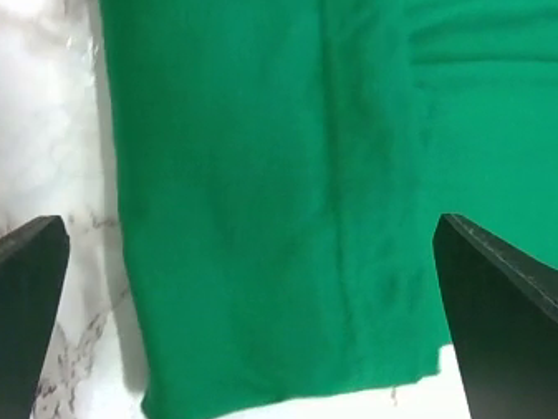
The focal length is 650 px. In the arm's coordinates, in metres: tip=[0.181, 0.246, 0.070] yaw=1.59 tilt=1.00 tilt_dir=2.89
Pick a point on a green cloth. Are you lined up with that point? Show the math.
Green cloth: pixel (389, 14)
Going straight down, the gripper lands at: (194, 223)
Gap right in the image ≈ 0.061 m
Gap up in the image ≈ 0.066 m
Image right, in the arm's axes = (cos(yaw), sin(yaw)) = (cos(1.59), sin(1.59)) = (-0.019, 1.000)
Image up, in the arm's axes = (-sin(yaw), cos(yaw)) = (-1.000, -0.019)
Move = gap right · image right + gap up · image up = 0.061 · (-0.019, 1.000) + 0.066 · (-1.000, -0.019) = (-0.067, 0.060) m
Goal = tip + move = (0.181, 0.246) + (-0.067, 0.060) = (0.114, 0.306) m
Distance to move = √((-0.067)² + 0.060²) = 0.090 m
Lined up (within 0.02 m)? 0.090 ≥ 0.02, so no
